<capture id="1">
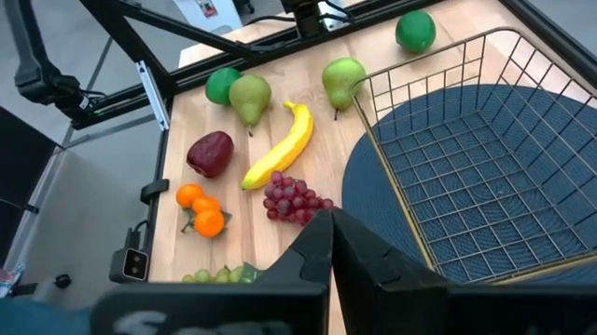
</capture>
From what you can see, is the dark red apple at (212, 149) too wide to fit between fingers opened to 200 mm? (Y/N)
N
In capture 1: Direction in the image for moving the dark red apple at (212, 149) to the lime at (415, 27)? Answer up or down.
up
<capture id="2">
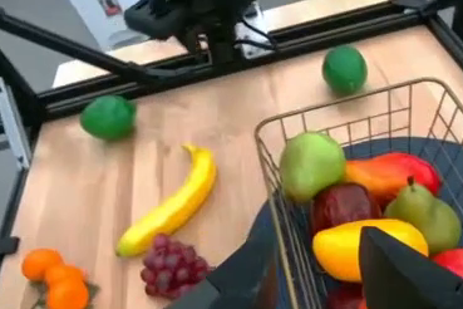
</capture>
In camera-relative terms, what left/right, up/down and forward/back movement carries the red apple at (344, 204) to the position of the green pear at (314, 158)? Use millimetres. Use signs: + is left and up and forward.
(31, 48, 10)
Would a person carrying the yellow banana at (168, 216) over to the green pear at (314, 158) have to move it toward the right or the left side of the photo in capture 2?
right
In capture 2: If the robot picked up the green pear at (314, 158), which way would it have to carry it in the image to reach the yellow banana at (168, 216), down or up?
down
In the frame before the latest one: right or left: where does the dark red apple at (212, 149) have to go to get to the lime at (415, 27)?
right
